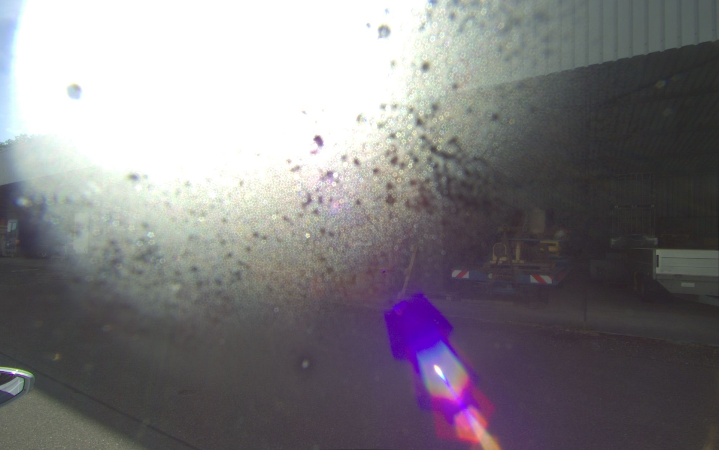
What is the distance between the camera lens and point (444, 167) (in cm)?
1762

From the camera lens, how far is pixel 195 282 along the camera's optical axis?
1053cm

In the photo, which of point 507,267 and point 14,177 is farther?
point 14,177

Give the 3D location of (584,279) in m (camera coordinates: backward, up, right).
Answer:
(-11.41, -1.42, 6.98)

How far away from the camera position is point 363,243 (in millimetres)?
8824

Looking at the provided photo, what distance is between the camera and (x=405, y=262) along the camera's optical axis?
927cm

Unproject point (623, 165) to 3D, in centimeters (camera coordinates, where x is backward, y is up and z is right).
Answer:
(-1563, 272, 1121)

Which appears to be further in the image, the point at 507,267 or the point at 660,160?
the point at 660,160

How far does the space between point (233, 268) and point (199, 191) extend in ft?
58.8

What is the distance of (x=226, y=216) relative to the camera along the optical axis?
19053 mm

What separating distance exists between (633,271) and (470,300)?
212 inches

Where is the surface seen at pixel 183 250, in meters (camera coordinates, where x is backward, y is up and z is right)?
(-11.53, -0.57, -5.54)

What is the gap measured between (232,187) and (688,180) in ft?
82.0

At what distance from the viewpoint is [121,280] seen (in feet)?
37.5

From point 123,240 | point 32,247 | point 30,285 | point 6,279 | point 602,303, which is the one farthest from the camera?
point 32,247

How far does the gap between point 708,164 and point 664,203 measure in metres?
2.11

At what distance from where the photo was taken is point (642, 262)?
7.86 m

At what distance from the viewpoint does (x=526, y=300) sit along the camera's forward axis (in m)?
8.01

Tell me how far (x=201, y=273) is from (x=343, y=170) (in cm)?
1011

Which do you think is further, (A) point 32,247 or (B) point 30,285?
(A) point 32,247

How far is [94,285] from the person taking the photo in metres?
10.3

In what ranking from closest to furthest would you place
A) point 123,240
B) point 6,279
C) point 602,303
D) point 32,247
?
point 602,303, point 6,279, point 123,240, point 32,247

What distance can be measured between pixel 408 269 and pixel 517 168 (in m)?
9.99
